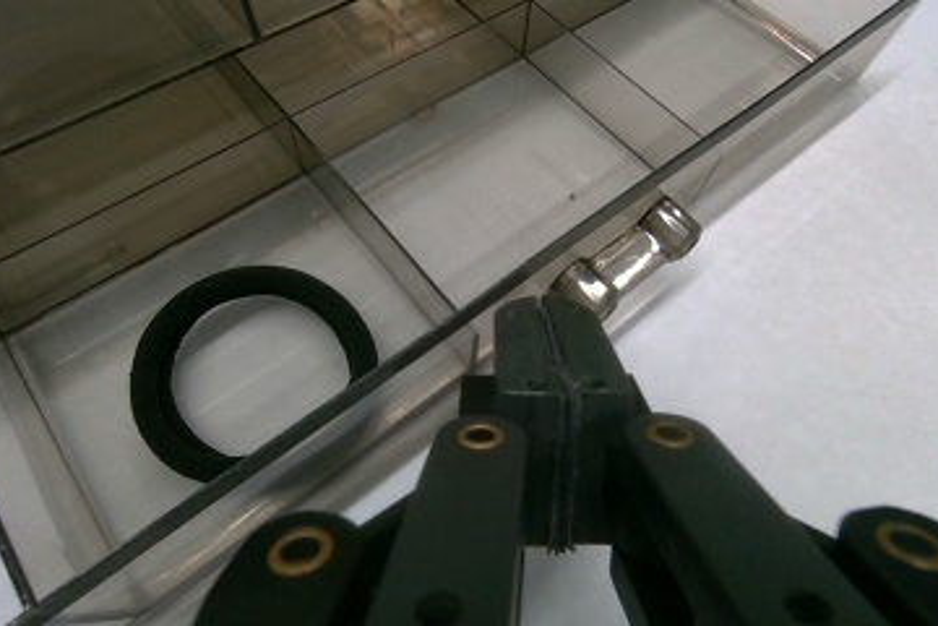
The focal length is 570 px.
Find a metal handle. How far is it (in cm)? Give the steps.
Position in the image: (657, 241)
Edges: (612, 242), (643, 281)
Apparent size = sqrt((643 - 612)**2 + (281 - 242)**2) = 50 px
Physical size ~ 1.0 cm
Depth = focal length * physical size / apparent size = 570 * 1.0 / 50 = 11.4 cm
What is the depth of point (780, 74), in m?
0.168
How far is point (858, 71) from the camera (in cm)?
16.6
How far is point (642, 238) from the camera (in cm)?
11.8
